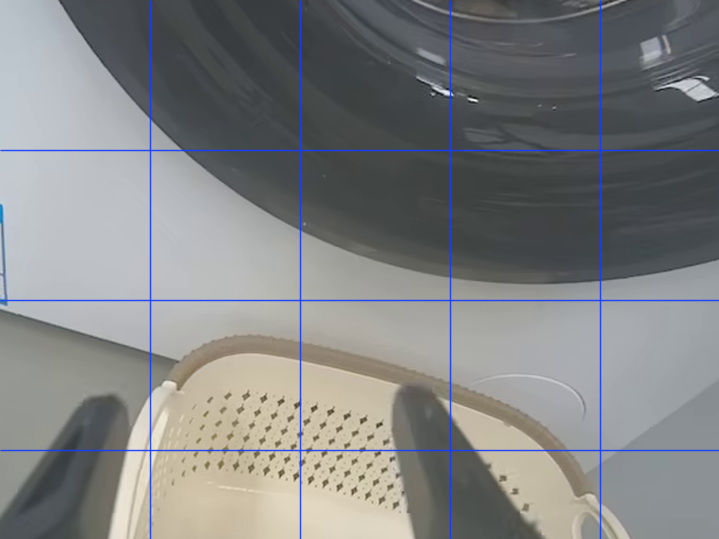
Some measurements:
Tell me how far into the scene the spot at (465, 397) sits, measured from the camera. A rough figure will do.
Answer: 44 cm
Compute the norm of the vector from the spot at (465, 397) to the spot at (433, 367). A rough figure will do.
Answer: 5 cm
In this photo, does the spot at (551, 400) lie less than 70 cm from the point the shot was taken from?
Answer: yep
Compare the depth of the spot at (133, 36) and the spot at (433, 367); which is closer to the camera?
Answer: the spot at (133, 36)
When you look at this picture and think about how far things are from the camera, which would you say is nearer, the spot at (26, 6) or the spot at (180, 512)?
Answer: the spot at (26, 6)
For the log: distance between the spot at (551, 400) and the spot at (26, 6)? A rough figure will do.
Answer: 43 cm
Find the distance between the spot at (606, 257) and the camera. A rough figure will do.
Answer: 35 cm
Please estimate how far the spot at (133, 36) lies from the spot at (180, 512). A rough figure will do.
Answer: 31 cm
